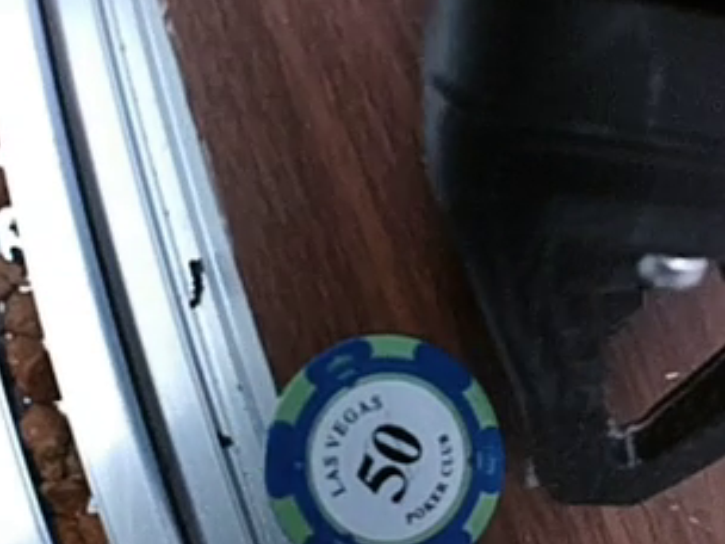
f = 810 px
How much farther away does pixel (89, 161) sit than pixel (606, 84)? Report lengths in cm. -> 8
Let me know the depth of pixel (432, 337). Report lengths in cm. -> 13
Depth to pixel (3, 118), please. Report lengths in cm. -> 12
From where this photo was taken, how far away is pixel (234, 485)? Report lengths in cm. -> 12
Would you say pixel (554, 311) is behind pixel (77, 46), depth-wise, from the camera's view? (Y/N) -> N
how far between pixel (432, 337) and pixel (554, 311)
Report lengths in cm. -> 6
